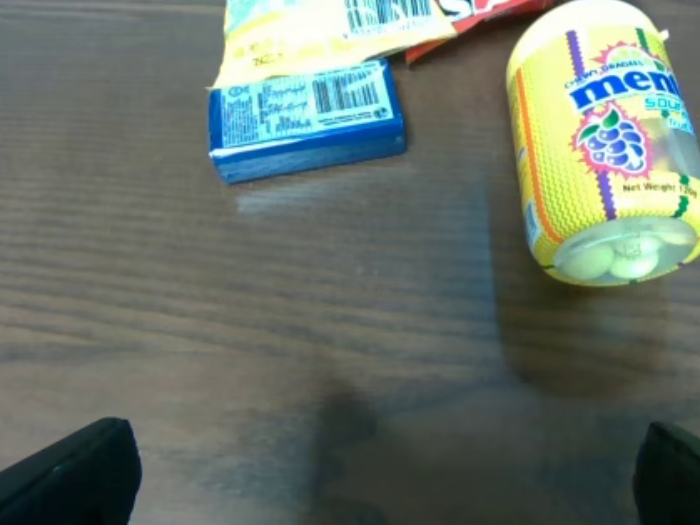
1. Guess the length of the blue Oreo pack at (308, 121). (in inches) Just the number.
3
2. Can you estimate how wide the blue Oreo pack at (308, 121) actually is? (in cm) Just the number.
4
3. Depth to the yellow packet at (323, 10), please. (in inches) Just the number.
9
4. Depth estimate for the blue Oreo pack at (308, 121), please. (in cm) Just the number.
21
